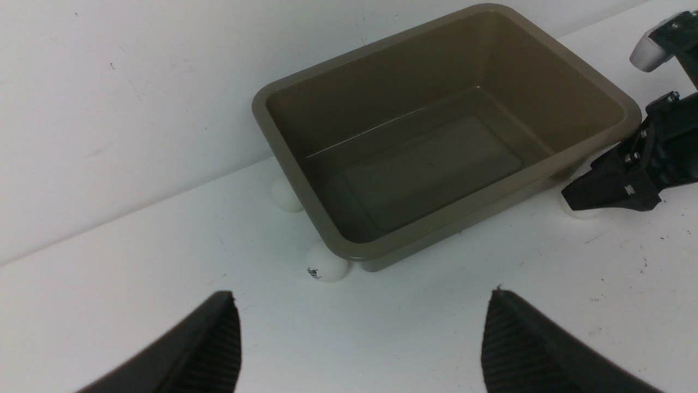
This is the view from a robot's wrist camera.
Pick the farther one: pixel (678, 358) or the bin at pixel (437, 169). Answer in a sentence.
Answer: Comparing pixel (678, 358) with the bin at pixel (437, 169), the object at greater depth is the bin at pixel (437, 169).
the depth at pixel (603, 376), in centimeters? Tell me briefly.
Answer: Measured from the camera, pixel (603, 376) is 7.9 cm away.
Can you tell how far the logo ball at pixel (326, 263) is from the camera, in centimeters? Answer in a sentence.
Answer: The logo ball at pixel (326, 263) is at a depth of 43.6 cm.
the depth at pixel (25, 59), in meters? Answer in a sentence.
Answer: Relative to the camera, pixel (25, 59) sits at a depth of 0.380 m.
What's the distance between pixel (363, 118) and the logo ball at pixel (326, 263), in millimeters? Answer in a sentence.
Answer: In the real scene, pixel (363, 118) and the logo ball at pixel (326, 263) are separated by 198 mm, point to point.
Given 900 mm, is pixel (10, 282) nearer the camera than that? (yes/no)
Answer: yes
